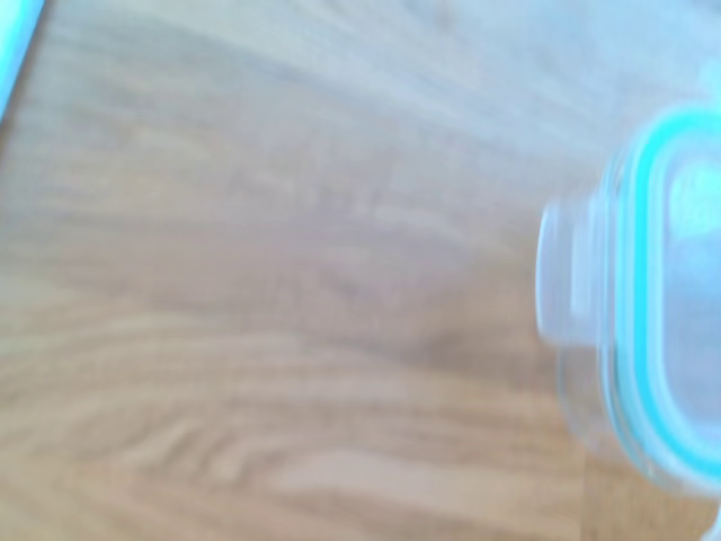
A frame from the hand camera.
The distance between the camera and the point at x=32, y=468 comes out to 20.6 centimeters.
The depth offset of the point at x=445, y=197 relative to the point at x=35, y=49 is 4.4 centimeters.
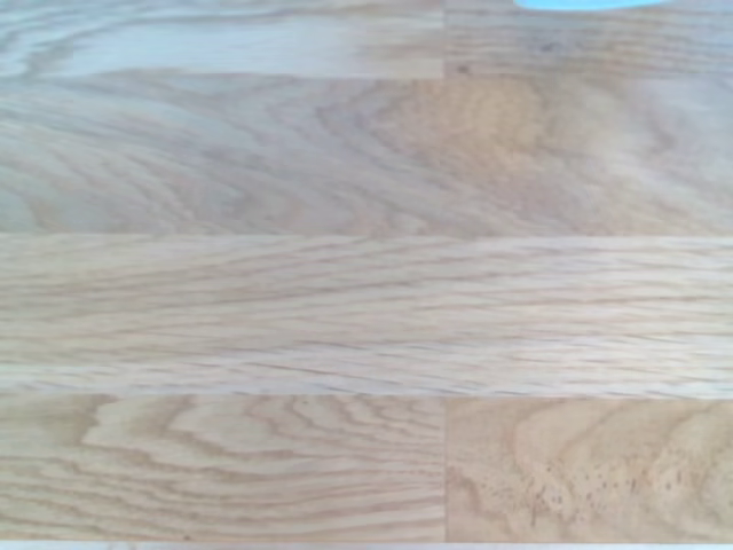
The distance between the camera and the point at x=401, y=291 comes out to 24.1 centimeters.
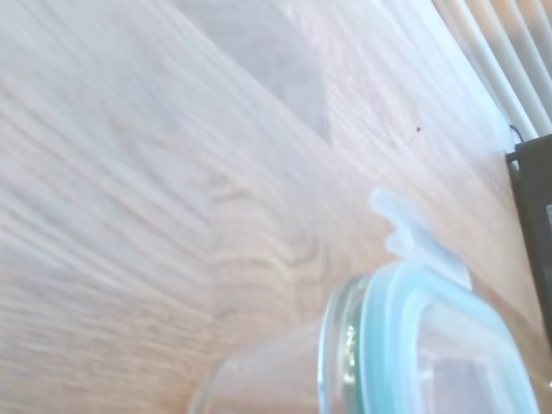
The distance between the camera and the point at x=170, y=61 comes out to 23.4 centimeters.
